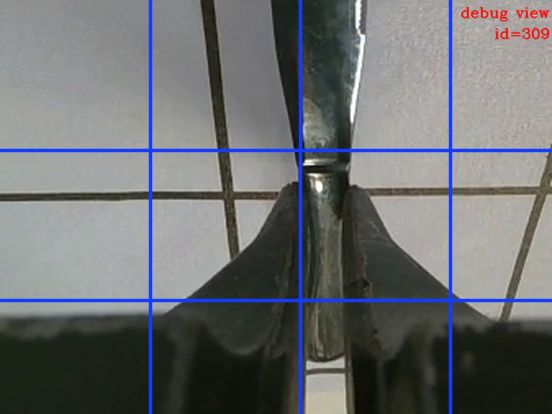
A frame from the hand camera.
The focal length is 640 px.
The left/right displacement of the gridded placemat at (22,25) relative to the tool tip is 0.063 meters to the left.
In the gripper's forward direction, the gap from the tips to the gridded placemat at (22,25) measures 0.020 meters.
